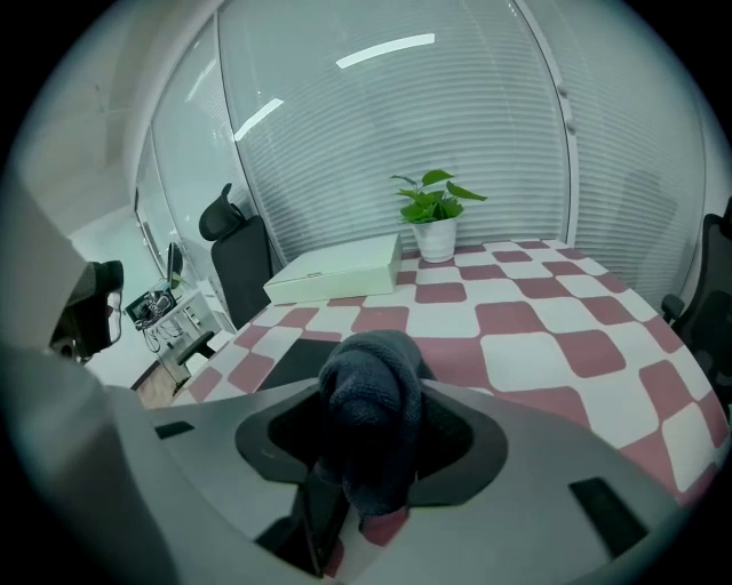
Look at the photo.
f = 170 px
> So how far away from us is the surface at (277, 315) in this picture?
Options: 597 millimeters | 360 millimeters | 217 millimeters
360 millimeters
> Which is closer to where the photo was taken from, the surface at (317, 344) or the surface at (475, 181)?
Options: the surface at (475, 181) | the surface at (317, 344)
the surface at (317, 344)
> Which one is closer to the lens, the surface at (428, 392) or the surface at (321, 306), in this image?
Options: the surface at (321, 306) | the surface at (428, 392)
the surface at (428, 392)
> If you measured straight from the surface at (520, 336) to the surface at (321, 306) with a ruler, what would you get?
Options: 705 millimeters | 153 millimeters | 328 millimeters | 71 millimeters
328 millimeters
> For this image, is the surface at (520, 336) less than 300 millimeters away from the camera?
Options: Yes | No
Yes
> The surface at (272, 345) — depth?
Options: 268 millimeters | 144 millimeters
268 millimeters
